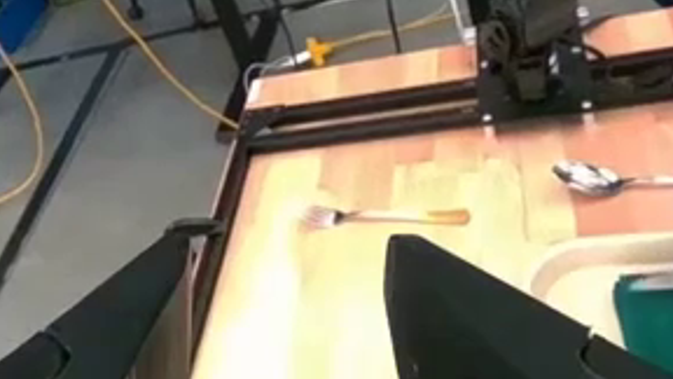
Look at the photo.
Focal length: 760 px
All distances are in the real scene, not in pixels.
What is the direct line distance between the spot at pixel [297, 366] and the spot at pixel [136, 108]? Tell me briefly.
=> Roughly 2.306 metres.
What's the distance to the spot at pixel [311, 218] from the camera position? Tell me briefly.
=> Somewhere near 0.909 metres.
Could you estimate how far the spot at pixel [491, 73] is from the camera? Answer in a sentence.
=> It's about 0.966 metres away.
